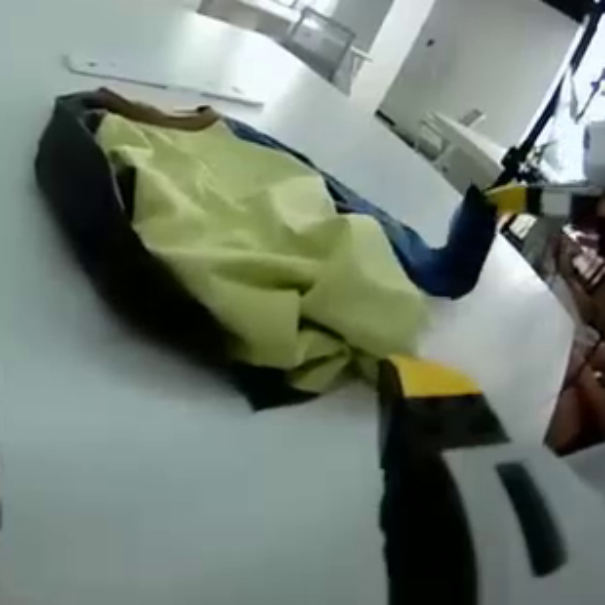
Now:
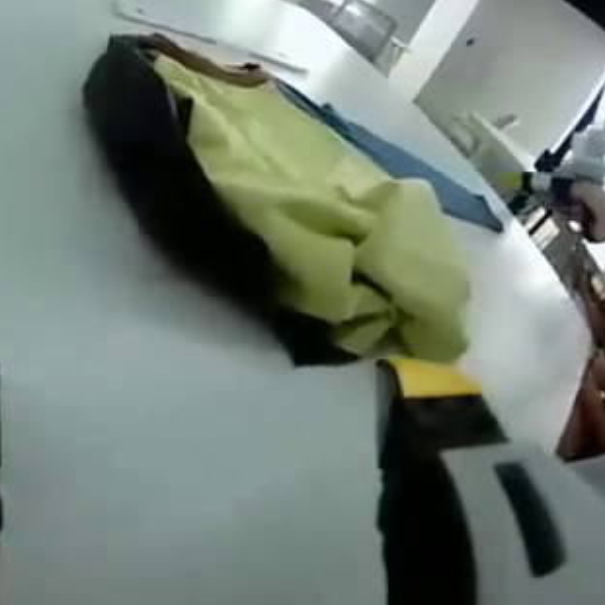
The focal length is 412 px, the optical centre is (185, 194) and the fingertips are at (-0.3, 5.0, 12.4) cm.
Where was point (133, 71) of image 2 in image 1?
[79, 143]
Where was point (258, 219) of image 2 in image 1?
[200, 285]
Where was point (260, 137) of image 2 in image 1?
[208, 186]
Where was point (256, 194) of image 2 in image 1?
[197, 260]
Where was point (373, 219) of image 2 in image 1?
[319, 266]
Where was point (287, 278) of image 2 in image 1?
[233, 336]
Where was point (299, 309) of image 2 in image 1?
[249, 362]
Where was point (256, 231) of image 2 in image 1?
[198, 297]
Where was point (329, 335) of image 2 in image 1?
[285, 378]
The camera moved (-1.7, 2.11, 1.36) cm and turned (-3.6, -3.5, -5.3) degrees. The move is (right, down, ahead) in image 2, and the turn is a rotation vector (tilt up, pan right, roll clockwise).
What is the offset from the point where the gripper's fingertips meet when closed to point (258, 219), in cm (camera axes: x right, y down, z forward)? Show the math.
In image 1: (200, 285)
Lens distortion: small
With the camera's turn undone = (200, 285) rotated by (3.6, 3.5, 5.3) degrees = (218, 261)
Parallax in y = 261 - 219 = 42 px
Pixels from centre = 261 - 194 = 67 px
Depth = (focal length · move down - pixels from centre · move ahead) / parallax = (412 · 2.11 - 67 · 1.36) / 42 = (869.32 - 91.12) / 42 = 778.2 / 42 = 18.5 cm
Right of the camera = (x - centre x) · depth / focal length = (258 - 185) · 18.5 / 412 = 3.3 cm
Down from the camera = (y - centre y) · depth / focal length = (219 - 194) · 18.5 / 412 = 1.1 cm
Offset = (right, down, depth) - fingertips = (3.3, 1.1, 18.5) - (-0.3, 5.0, 12.4) = (3.6, -3.9, 6.1) cm
Between the fingers? no
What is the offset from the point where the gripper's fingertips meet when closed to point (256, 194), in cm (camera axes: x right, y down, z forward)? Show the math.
In image 1: (197, 260)
Lens distortion: small
With the camera's turn undone = (197, 260) rotated by (3.6, 3.5, 5.3) degrees = (217, 236)
Parallax in y = 236 - 194 = 42 px
Pixels from centre = 236 - 194 = 42 px
Depth = (focal length · move down - pixels from centre · move ahead) / parallax = (412 · 2.11 - 42 · 1.36) / 42 = (869.32 - 57.12) / 42 = 812.2 / 42 = 19.3 cm
Right of the camera = (x - centre x) · depth / focal length = (256 - 185) · 19.3 / 412 = 3.3 cm
Down from the camera = (y - centre y) · depth / focal length = (194 - 194) · 19.3 / 412 = 0.0 cm
Offset = (right, down, depth) - fingertips = (3.3, 0.0, 19.3) - (-0.3, 5.0, 12.4) = (3.6, -5.0, 6.9) cm
Between the fingers? no
